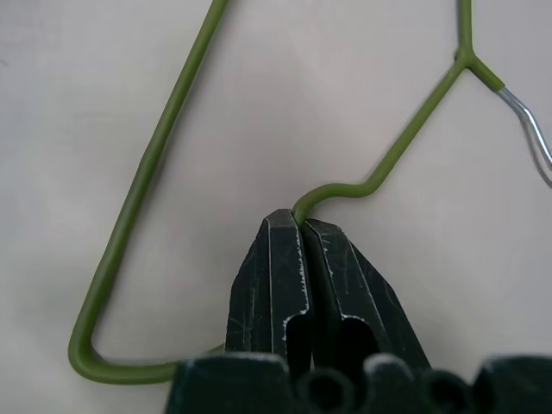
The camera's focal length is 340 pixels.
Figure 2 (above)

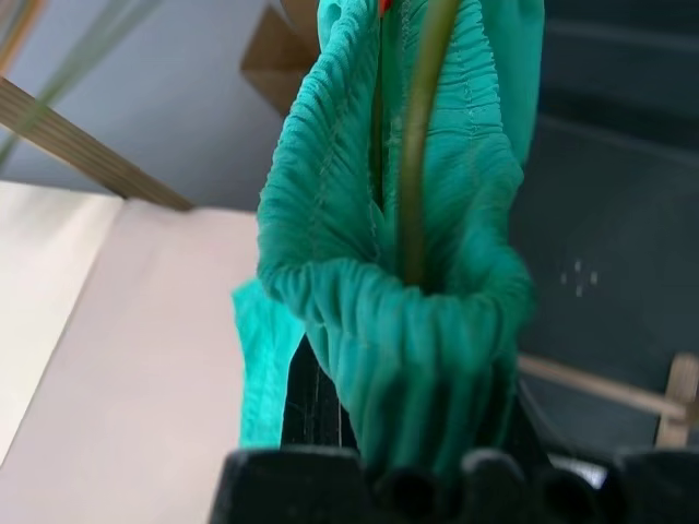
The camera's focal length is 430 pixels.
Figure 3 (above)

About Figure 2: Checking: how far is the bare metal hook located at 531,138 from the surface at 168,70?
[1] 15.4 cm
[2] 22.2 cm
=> [1] 15.4 cm
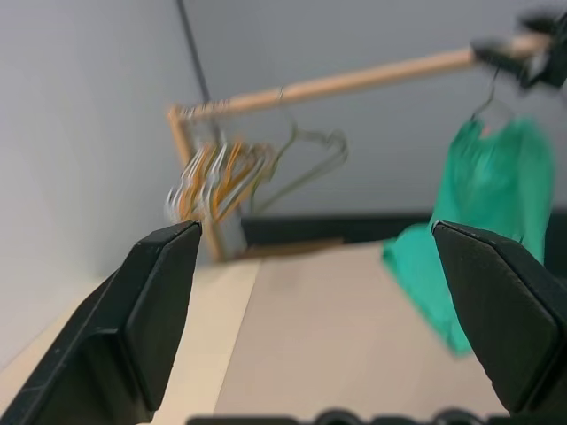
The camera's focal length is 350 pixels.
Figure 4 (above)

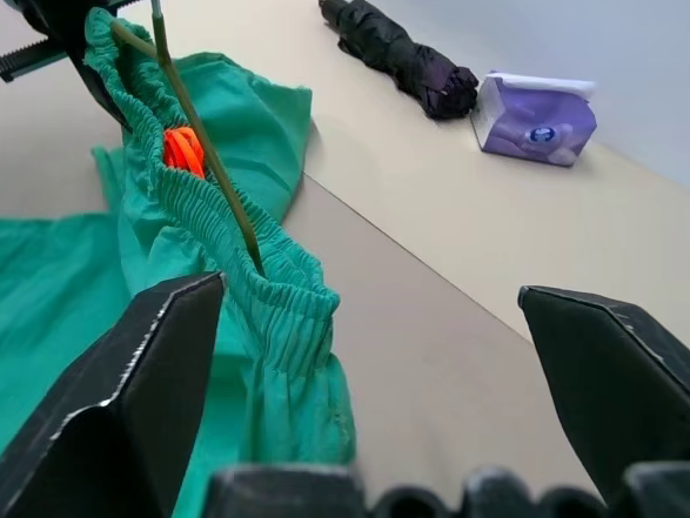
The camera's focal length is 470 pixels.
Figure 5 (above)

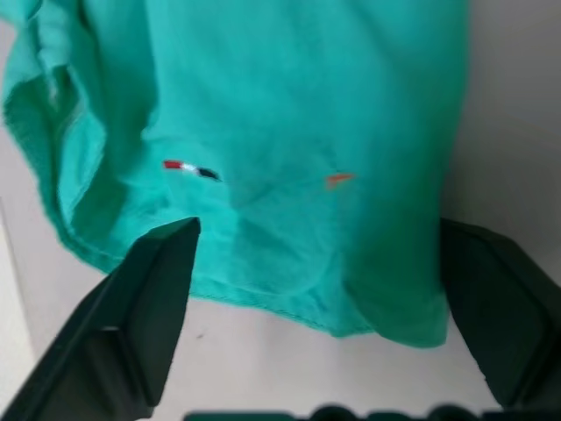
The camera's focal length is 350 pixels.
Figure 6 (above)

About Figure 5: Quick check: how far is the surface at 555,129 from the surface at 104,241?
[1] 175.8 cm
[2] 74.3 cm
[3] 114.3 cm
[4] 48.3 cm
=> [4] 48.3 cm
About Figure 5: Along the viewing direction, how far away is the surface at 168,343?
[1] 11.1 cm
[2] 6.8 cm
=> [2] 6.8 cm
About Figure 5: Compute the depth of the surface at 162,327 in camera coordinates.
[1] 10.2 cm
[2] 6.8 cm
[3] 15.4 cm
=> [2] 6.8 cm
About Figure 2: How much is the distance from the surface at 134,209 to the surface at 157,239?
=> 1.1 cm.
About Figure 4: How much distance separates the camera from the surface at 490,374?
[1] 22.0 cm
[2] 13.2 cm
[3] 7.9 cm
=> [3] 7.9 cm
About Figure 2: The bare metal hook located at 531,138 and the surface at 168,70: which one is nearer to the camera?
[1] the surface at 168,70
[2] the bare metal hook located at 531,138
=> [1] the surface at 168,70
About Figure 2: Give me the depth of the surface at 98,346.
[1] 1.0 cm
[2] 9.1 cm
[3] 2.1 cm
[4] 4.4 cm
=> [2] 9.1 cm
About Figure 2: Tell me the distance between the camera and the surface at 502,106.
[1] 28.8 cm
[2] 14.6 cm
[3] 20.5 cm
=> [2] 14.6 cm
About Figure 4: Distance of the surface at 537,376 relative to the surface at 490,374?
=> 1.6 cm.
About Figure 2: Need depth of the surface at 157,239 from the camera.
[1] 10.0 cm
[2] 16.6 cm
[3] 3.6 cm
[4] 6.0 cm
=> [1] 10.0 cm
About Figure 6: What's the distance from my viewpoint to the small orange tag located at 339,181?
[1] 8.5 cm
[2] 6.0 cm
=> [1] 8.5 cm
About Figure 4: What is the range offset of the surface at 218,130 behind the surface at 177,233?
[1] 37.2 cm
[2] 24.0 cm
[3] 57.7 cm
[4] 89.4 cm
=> [3] 57.7 cm
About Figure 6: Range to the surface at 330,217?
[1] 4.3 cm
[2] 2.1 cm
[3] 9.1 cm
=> [3] 9.1 cm
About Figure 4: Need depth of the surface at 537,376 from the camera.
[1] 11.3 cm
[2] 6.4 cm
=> [2] 6.4 cm
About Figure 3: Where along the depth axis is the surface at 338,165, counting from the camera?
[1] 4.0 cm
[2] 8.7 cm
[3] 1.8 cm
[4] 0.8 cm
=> [2] 8.7 cm
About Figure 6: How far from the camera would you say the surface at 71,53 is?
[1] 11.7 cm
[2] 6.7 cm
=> [1] 11.7 cm
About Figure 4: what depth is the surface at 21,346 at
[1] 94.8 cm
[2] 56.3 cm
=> [2] 56.3 cm
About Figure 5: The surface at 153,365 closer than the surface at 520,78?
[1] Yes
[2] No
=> [1] Yes
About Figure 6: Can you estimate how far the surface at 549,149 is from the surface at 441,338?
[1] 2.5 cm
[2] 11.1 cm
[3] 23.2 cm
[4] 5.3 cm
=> [4] 5.3 cm
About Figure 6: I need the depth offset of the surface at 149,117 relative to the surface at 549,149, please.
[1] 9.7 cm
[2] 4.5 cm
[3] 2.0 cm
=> [2] 4.5 cm
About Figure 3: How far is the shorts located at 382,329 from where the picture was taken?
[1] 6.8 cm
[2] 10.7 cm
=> [1] 6.8 cm
